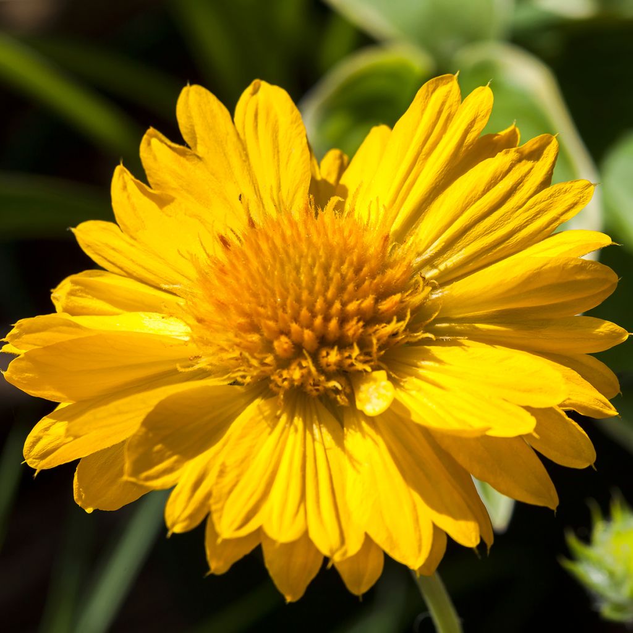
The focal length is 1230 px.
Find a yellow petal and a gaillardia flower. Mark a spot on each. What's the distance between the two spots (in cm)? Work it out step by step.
Yellow petal: pixel (541, 334), depth: about 15.0 cm
Gaillardia flower: pixel (327, 336), depth: about 15.9 cm
Offset across the image: about 2.6 cm
Depth offset = 15.9 - 15.0 = 0.9 cm
Distance = sqrt(offset across the image^2 + depth offset^2) = sqrt(2.6^2 + 0.9^2) = 2.8 cm
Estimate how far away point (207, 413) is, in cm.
15.3
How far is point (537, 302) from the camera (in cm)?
14.9
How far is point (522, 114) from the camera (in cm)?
23.5
